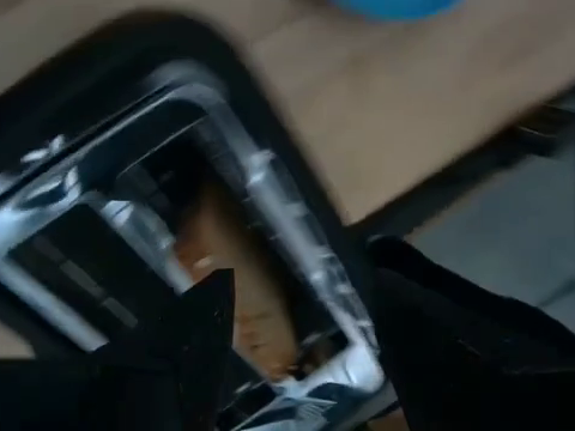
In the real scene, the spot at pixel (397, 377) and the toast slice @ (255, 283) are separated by 9.8 cm, point to point.
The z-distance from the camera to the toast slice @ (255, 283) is 17.8 cm.
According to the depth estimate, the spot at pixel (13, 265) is 13.3 cm from the camera.
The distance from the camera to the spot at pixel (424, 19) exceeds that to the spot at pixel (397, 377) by 26.1 cm.
